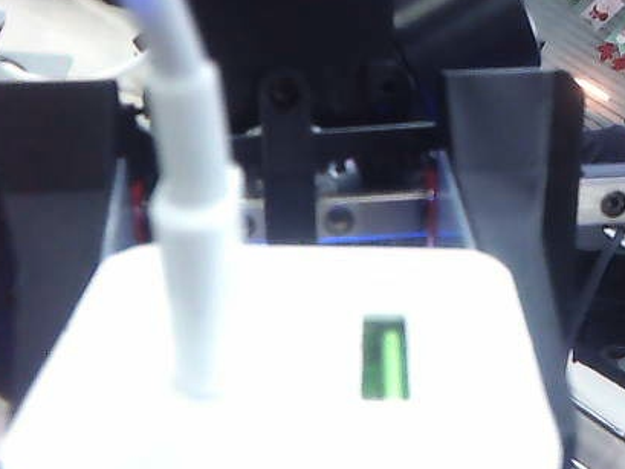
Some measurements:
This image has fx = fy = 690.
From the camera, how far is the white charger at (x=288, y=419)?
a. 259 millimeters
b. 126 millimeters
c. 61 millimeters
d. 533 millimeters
c.
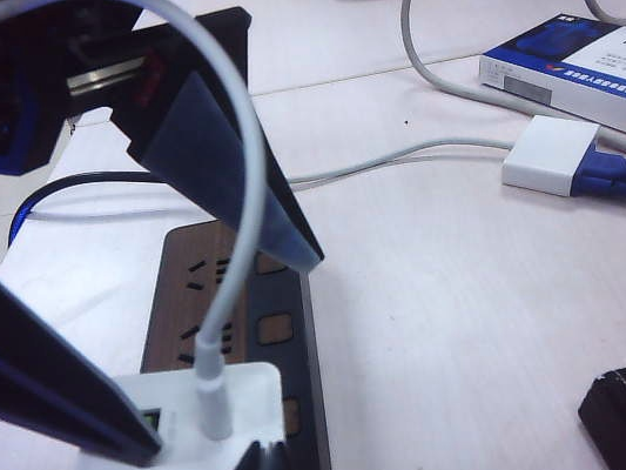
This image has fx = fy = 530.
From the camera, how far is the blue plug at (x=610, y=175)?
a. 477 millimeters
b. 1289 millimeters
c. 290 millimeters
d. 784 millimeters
c.
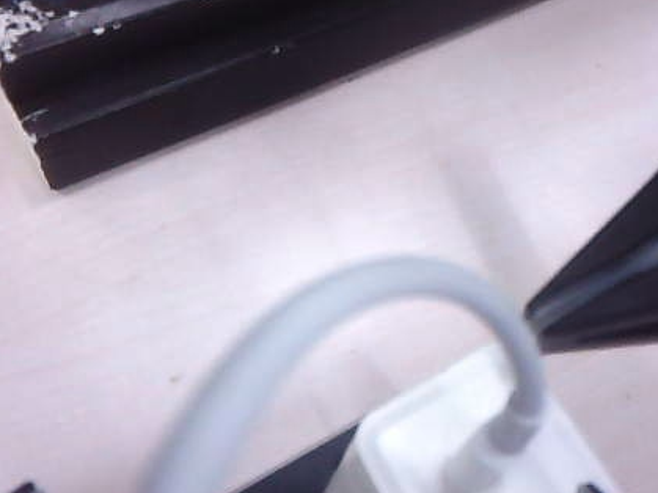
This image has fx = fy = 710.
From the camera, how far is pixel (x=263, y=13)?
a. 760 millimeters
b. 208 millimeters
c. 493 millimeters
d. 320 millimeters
b.
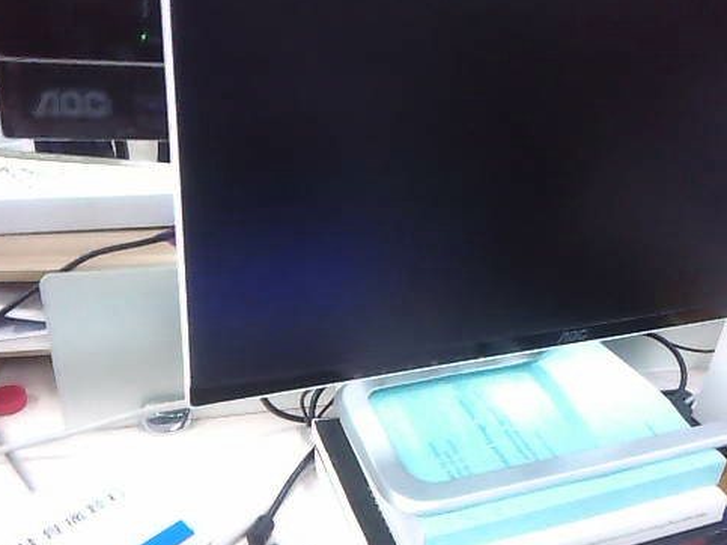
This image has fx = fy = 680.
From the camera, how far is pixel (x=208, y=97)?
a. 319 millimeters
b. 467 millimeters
a.
